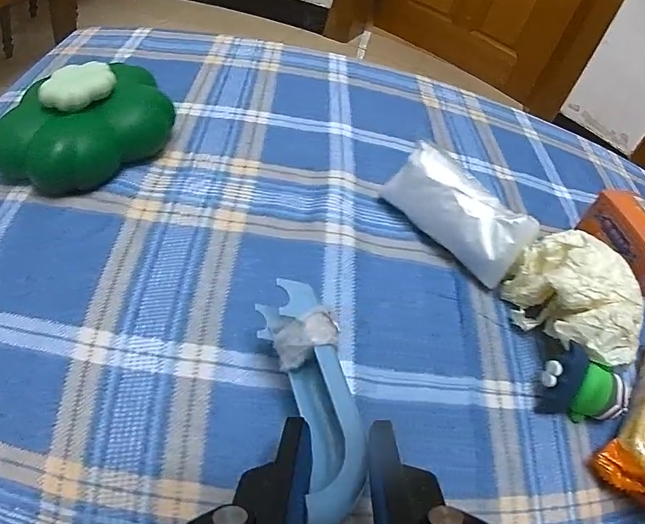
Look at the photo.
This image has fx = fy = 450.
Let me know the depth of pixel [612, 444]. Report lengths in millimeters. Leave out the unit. 141
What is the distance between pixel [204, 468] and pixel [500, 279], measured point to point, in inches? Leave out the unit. 6
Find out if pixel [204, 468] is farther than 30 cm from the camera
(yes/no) no
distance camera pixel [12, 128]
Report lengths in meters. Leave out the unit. 0.17
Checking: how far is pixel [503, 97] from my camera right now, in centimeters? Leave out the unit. 172
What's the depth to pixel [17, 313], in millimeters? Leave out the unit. 140
